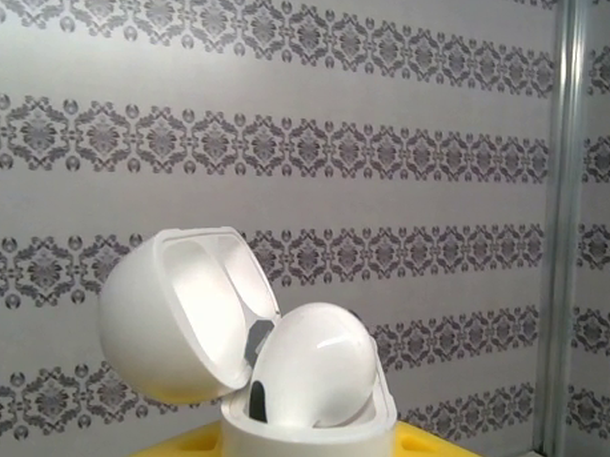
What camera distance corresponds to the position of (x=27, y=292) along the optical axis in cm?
51.1

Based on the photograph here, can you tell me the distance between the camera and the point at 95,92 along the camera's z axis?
534 mm

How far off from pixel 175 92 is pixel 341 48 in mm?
223

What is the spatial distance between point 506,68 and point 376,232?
1.109ft

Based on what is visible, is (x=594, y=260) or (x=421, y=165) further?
(x=594, y=260)

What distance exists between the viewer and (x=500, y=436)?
33.27 inches

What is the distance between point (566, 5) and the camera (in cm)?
84.0

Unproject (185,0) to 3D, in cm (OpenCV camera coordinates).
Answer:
(-12.8, -24.4, 57.3)

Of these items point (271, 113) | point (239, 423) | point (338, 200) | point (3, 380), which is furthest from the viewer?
point (338, 200)

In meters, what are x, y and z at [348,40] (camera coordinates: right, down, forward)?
(0.054, -0.235, 0.671)

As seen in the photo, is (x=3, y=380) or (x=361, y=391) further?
(x=3, y=380)

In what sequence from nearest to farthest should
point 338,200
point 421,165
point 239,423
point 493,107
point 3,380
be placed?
point 239,423 < point 3,380 < point 338,200 < point 421,165 < point 493,107

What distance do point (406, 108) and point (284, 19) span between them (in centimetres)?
20.4

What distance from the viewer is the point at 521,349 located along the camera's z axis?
2.811 ft

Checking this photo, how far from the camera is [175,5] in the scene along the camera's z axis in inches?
22.39

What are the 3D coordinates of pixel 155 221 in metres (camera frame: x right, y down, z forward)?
(-0.162, -0.007, 0.568)

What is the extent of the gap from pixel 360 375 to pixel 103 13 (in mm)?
563

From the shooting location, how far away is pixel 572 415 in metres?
0.853

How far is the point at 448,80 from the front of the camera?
2.466ft

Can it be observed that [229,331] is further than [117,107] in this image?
No

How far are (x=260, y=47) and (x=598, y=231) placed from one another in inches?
23.04

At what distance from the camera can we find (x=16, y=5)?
49.9 centimetres

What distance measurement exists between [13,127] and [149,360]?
523mm
